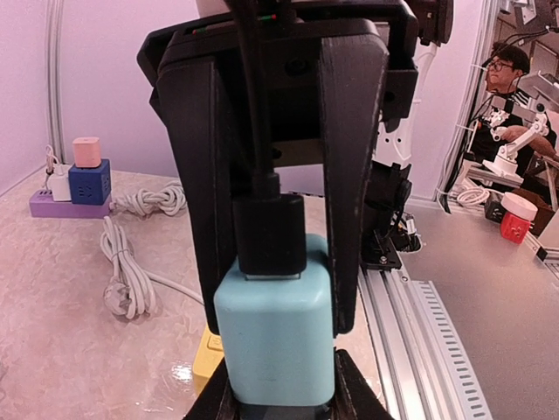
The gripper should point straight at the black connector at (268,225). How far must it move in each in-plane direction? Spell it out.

Zero centimetres to the left and six centimetres up

